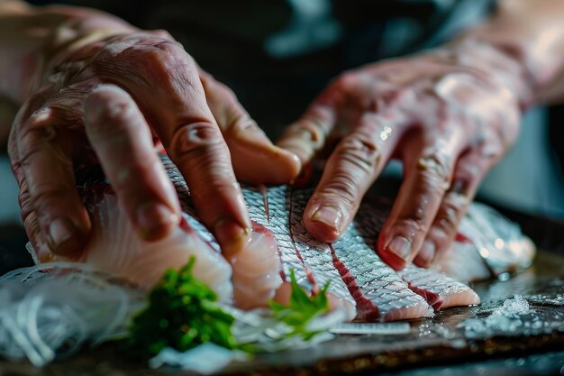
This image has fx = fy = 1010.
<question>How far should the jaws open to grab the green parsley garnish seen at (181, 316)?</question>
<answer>4.2 centimetres.</answer>
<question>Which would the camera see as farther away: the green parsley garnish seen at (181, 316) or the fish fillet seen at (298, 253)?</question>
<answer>The fish fillet.</answer>
